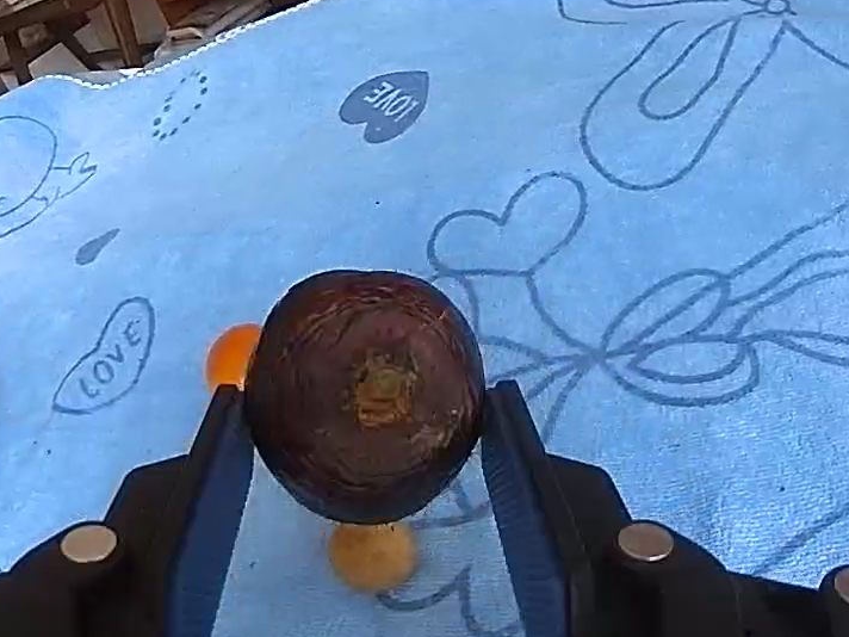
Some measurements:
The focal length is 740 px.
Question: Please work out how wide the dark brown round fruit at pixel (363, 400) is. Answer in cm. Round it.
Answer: About 4 centimeters.

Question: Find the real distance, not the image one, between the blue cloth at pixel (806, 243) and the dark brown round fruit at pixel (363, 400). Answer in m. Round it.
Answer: About 0.22 meters.

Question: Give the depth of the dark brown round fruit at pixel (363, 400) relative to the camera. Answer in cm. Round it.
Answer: About 11 centimeters.

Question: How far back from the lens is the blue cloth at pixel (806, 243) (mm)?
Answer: About 250 millimeters.

